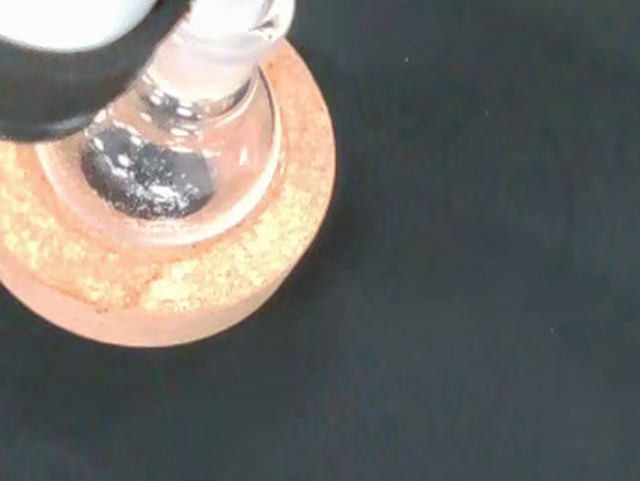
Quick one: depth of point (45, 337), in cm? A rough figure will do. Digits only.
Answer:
25
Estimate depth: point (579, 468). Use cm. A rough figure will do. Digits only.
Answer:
28
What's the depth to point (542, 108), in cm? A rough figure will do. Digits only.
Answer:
31
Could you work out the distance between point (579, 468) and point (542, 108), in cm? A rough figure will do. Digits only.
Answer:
10
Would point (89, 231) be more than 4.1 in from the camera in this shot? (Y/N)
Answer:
Y
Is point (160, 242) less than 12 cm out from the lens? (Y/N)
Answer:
N
